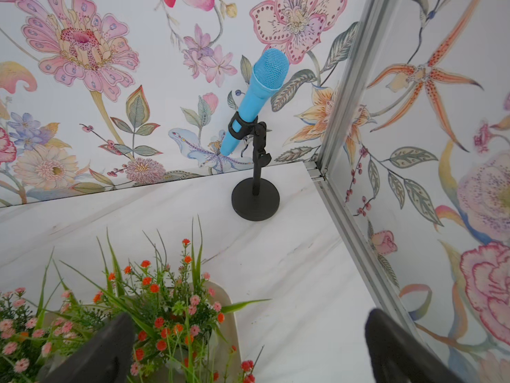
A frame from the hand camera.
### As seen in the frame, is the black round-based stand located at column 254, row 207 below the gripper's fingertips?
no

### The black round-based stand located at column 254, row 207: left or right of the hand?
right

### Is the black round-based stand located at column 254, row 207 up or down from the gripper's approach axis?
down

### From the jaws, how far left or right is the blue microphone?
right by 2.9 centimetres

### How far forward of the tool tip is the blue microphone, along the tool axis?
28.4 centimetres

